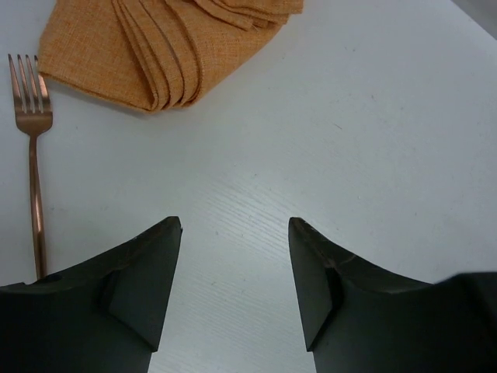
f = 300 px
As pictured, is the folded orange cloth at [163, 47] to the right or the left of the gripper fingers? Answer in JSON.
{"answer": "left"}

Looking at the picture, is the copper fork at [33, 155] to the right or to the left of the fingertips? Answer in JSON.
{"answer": "left"}

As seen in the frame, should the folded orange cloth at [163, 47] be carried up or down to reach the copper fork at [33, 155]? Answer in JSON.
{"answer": "down"}

